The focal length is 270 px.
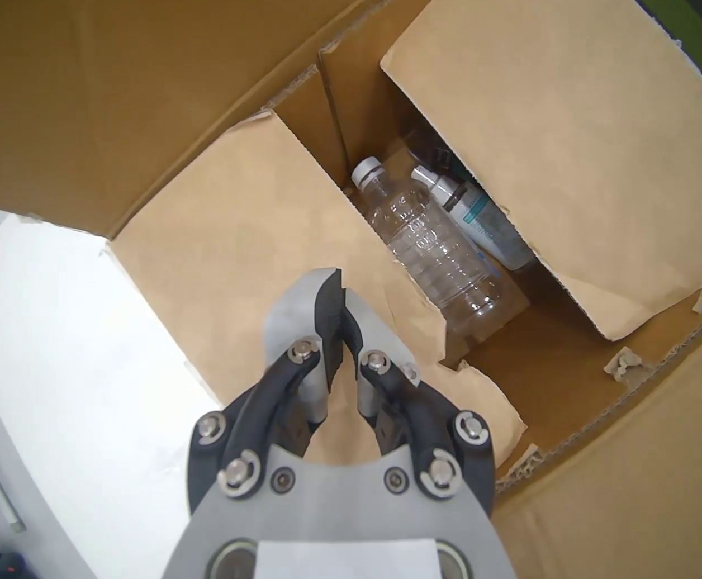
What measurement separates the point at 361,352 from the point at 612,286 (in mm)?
165

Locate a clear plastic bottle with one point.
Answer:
(431,257)

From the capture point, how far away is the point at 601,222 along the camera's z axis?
0.493ft

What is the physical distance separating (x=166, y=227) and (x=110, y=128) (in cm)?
5.0

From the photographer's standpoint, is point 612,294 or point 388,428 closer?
point 388,428

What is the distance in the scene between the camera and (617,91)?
132mm

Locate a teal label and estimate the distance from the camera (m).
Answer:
(476,210), 0.240 m

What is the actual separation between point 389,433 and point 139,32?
16.6 cm

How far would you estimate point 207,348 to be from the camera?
13.7cm

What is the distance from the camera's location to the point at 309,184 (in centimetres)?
13.6

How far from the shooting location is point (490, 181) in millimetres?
166

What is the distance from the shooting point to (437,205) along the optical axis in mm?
241

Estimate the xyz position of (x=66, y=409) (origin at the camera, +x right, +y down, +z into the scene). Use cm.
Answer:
(-38.6, 16.3, 32.2)

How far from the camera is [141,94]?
104 millimetres

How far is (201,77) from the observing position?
0.374ft

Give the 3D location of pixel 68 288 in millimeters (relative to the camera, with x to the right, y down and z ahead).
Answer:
(-375, -2, 324)

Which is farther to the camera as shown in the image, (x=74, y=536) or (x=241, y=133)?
(x=74, y=536)

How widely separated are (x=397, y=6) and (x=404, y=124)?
0.387ft

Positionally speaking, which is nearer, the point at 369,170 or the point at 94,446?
the point at 369,170
